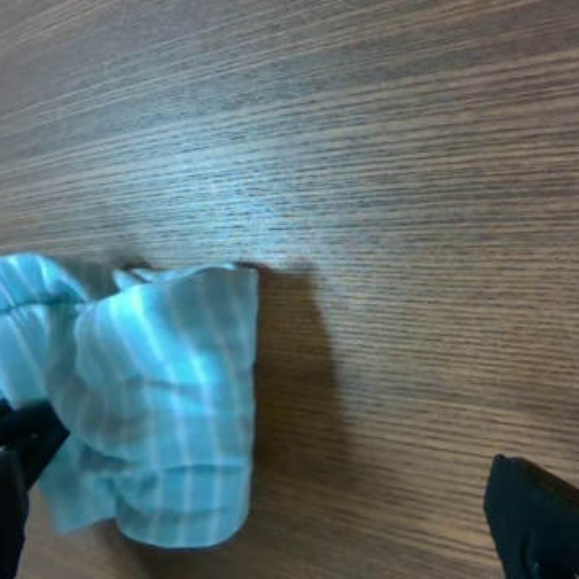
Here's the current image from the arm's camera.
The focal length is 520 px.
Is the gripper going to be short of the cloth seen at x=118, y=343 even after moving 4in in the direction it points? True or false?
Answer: False.
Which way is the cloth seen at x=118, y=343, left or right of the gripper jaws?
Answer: Left.
